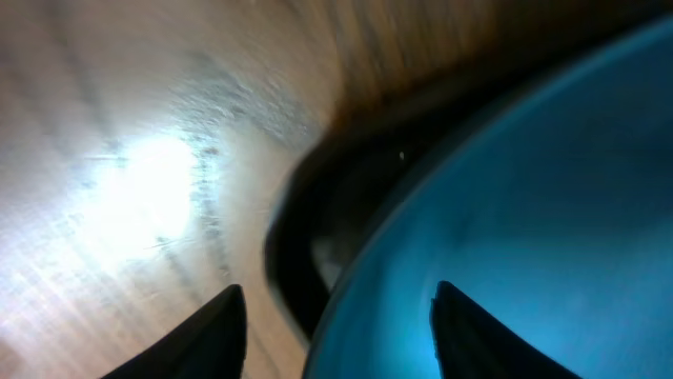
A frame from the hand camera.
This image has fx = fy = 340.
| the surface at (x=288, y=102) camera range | 4.1in |
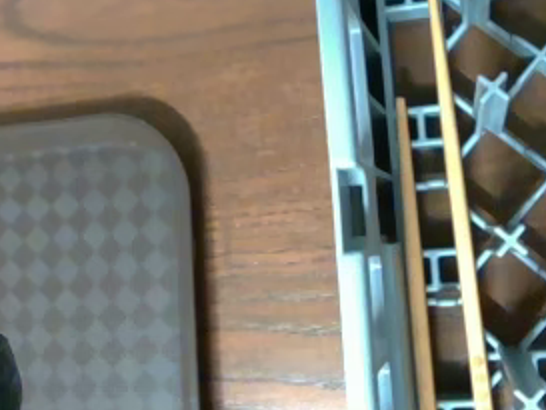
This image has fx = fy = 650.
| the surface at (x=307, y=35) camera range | 13.2in |
